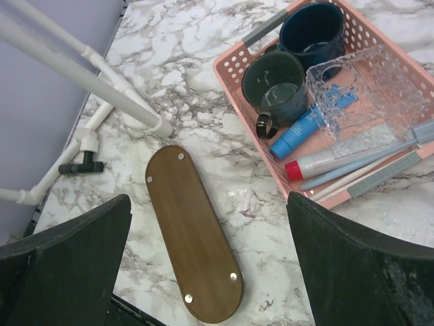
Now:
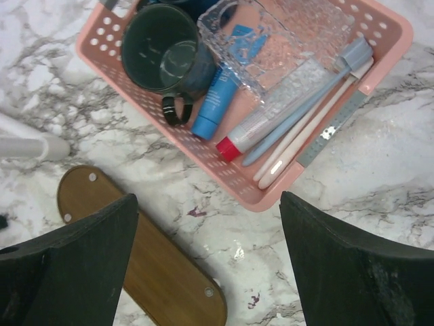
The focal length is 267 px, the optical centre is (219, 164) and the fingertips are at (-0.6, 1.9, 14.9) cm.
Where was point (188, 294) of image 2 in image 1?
[215, 272]
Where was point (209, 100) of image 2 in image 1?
[292, 130]
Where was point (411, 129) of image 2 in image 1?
out of view
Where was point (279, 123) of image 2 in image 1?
[342, 165]
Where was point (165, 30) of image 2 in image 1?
[280, 70]
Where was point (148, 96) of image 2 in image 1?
[248, 111]
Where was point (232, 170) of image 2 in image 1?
[290, 187]
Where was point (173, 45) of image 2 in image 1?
[280, 84]
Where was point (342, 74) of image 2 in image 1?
[409, 143]
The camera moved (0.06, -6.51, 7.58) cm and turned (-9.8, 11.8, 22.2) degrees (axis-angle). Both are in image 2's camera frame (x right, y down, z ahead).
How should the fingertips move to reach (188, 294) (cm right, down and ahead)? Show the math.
Same point in image 1: (215, 272)
Lens distortion: small
Corrected for the turn = (215, 272) rotated by (9.8, -11.8, -22.2) degrees = (193, 228)
Parallax in y = 228 − 294 = -66 px
Pixels from centre = 228 − 164 = 64 px
Depth = (focal length × move down − pixels from centre × move ahead) ÷ parallax = (267 × (-6.51) − 64 × 7.58) ÷ (-66) = (-1738.17 − 485.12) ÷ (-66) = -2223.29 ÷ (-66) = 33.7 cm
Right of the camera = (x − centre x) × depth ÷ focal length = (188 − 219) × 33.7 ÷ 267 = -3.9 cm
Down from the camera = (y − centre y) × depth ÷ focal length = (294 − 164) × 33.7 ÷ 267 = 16.4 cm
From the fingertips = (right, down, depth) − fingertips = (-3.9, 16.4, 33.7) − (-0.6, 1.9, 14.9) = (-3.3, 14.5, 18.8) cm
Between the fingers? no
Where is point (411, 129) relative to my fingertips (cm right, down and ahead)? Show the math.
Same point in image 1: out of view, so can't triangulate
Depth ≈ 28.6 cm
Right of the camera ≈ 20.9 cm
Down from the camera ≈ -3.9 cm
From the fingertips = (right, down, depth) − fingertips = (20.9, -3.9, 28.6) − (-0.6, 1.9, 14.9) = (21.5, -5.8, 13.7) cm
Between the fingers? no
